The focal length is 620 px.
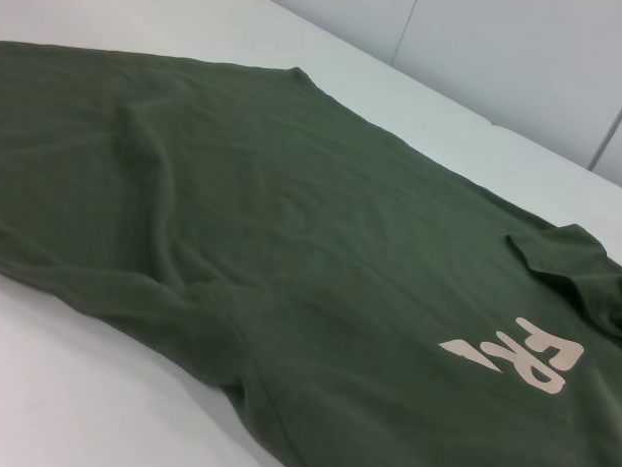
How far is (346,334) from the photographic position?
1.132ft

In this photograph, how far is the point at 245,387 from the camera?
0.263 metres

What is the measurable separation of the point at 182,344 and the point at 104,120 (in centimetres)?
26.5

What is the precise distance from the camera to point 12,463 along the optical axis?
8.59 inches

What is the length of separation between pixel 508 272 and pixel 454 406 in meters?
0.197

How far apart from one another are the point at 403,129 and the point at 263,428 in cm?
56.4

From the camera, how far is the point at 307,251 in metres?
0.413

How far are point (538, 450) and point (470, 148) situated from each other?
529 mm

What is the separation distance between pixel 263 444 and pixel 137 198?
19.6 centimetres

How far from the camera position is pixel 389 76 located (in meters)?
1.003

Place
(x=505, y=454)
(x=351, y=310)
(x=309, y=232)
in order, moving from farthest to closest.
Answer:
(x=309, y=232), (x=351, y=310), (x=505, y=454)

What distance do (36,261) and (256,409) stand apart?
0.137 m

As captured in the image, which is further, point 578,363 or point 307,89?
point 307,89

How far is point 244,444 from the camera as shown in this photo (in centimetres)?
26.0

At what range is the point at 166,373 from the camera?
0.918 feet

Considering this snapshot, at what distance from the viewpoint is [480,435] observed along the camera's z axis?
1.007 ft

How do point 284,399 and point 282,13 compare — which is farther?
point 282,13

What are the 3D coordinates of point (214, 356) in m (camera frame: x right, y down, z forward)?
(-0.043, 0.055, 0.276)

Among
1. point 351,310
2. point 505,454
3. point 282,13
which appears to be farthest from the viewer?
point 282,13

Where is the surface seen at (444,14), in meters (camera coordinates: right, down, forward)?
(0.219, -0.359, 1.030)

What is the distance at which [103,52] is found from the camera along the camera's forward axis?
1.978ft

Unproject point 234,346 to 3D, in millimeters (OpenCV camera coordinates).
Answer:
(-34, 50, 272)

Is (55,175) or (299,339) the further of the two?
(55,175)
